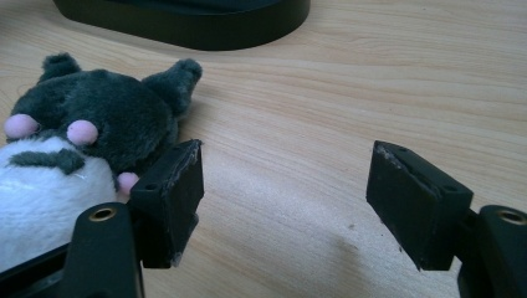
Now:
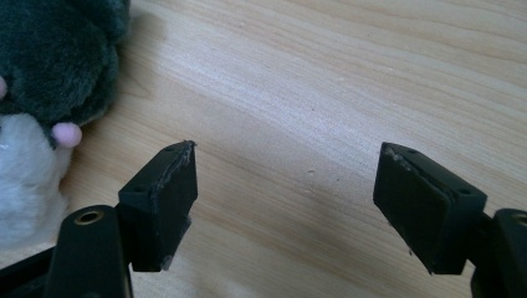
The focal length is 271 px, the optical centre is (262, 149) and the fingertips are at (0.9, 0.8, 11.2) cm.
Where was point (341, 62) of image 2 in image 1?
[368, 131]
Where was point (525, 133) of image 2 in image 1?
out of view
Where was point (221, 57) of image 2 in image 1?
[262, 131]
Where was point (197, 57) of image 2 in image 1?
[240, 132]
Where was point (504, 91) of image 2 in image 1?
out of view
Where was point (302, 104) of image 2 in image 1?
[337, 166]
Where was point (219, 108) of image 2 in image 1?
[259, 170]
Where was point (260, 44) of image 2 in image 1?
[294, 120]
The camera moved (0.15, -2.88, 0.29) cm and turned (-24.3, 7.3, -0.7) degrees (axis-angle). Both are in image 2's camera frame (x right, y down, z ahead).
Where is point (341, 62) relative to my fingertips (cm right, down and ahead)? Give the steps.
Match in image 1: (368, 131)
Lens distortion: small
With the camera's turn undone = (368, 131) rotated by (24.3, -7.3, 0.7) degrees = (341, 9)
Disparity in y = 9 − 62 = -53 px
Pixels from centre = 9 − 149 = -140 px
Depth = (focal length × move down − pixels from centre × move ahead) ÷ disparity = (271 × (-2.88) − (-140) × 0.29) ÷ (-53) = (-780.48 − (-40.6)) ÷ (-53) = -739.88 ÷ (-53) = 14.0 cm
Right of the camera = (x − centre x) × depth ÷ focal length = (341 − 262) × 14.0 ÷ 271 = 4.1 cm
Down from the camera = (y − centre y) × depth ÷ focal length = (62 − 149) × 14.0 ÷ 271 = -4.5 cm
Offset = (right, down, depth) − fingertips = (4.1, -4.5, 14.0) − (0.9, 0.8, 11.2) = (3.2, -5.3, 2.8) cm
Between the fingers? no
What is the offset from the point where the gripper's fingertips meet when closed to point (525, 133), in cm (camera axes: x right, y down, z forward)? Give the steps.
Match in image 1: out of view, so can't triangulate
Depth by eye ≈ 13.7 cm
Right of the camera = (x − centre x) × depth ÷ focal length = (525 − 262) × 13.7 ÷ 271 = 13.3 cm
Down from the camera = (y − centre y) × depth ÷ focal length = (133 − 149) × 13.7 ÷ 271 = -0.8 cm
Offset = (right, down, depth) − fingertips = (13.3, -0.8, 13.7) − (0.9, 0.8, 11.2) = (12.4, -1.6, 2.5) cm
Between the fingers? no
